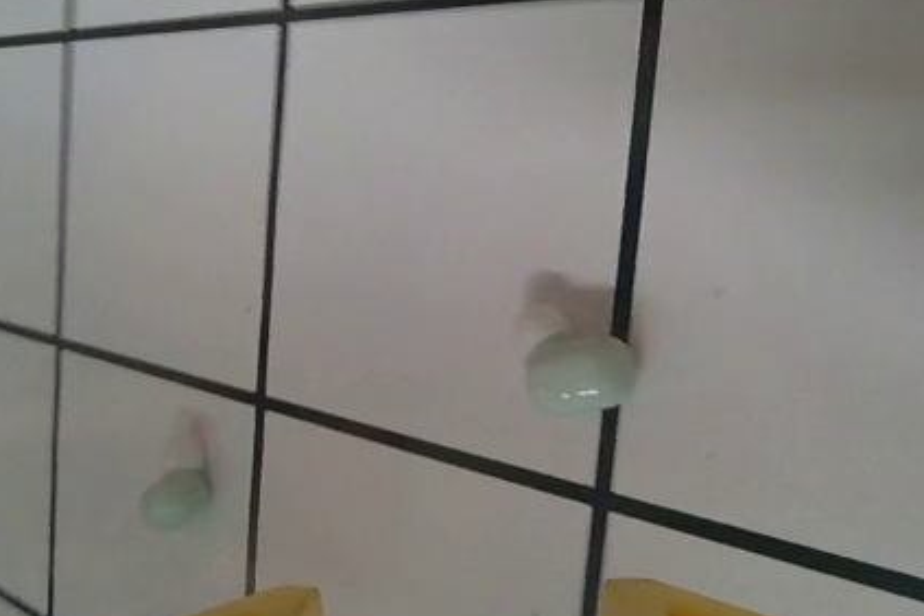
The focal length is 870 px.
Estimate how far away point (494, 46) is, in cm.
18.3
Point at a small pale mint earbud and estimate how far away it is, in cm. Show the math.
Location: (178, 496)
Endpoints: (163, 529), (204, 437)
Apparent span = sqrt((204 - 163)^2 + (529 - 437)^2) = 101 px
Real span: about 2.8 cm
Depth = focal length * real span / apparent span = 870 * 2.8 / 101 = 24.1 cm
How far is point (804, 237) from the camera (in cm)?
14.8
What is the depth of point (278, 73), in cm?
22.1
